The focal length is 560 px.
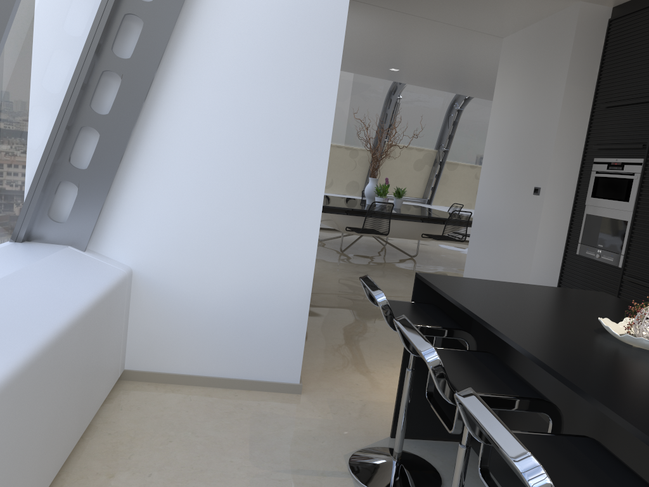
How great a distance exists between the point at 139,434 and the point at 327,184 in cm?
940

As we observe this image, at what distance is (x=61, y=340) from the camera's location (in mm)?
1963

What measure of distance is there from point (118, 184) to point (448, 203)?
10.6m

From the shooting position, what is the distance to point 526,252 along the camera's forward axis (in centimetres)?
505

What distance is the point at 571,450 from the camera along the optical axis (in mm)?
1293

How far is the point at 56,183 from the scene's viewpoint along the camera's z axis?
2.83 m

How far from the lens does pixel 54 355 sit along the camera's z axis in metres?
1.91

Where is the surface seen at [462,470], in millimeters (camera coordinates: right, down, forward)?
(442, 723, 1793)

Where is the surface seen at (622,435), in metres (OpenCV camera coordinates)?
(0.89, 0.57, 1.68)

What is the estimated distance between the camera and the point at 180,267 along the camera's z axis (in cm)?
305

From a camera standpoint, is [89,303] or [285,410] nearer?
[89,303]

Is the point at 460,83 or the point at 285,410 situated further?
the point at 460,83

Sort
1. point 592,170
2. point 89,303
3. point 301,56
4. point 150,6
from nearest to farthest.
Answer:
point 89,303 → point 150,6 → point 301,56 → point 592,170

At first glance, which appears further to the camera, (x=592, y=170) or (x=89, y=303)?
(x=592, y=170)

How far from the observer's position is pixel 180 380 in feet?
10.3

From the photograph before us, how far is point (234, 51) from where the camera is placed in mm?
2914

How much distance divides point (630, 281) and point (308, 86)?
279 cm

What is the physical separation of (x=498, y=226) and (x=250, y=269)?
3391 millimetres

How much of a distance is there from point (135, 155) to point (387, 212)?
5.41 meters

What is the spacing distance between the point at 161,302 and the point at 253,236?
0.62m

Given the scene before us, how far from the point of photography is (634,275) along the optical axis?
4.05 meters

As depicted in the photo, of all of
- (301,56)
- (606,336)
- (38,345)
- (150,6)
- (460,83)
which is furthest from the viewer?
(460,83)

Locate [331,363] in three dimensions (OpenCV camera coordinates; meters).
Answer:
(0.04, 0.81, 3.79)
